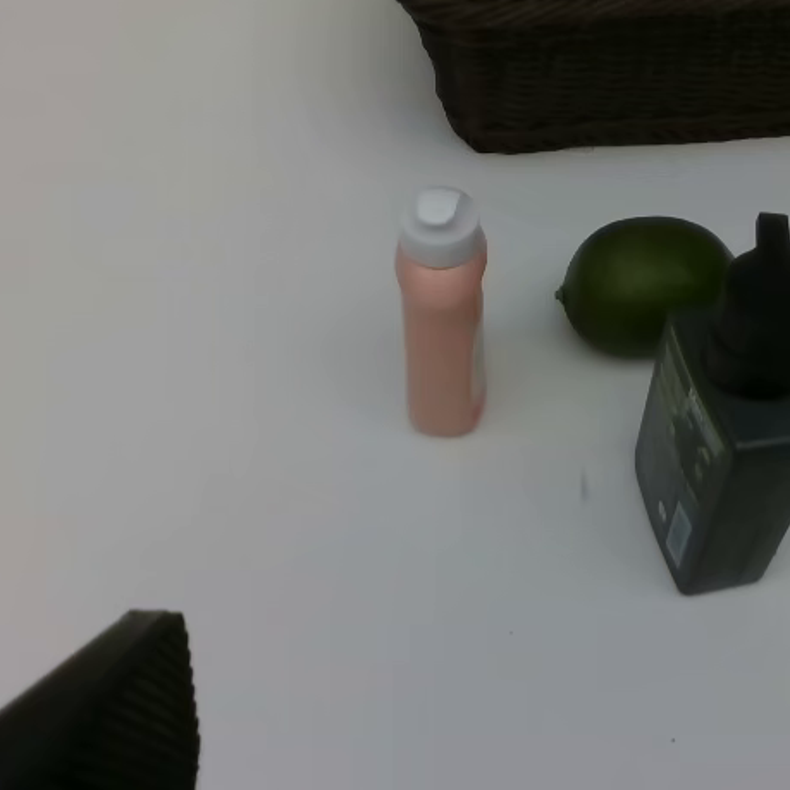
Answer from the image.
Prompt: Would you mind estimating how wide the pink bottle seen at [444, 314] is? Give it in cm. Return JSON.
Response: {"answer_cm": 2.9}

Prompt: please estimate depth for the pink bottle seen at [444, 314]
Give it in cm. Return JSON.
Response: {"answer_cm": 37.1}

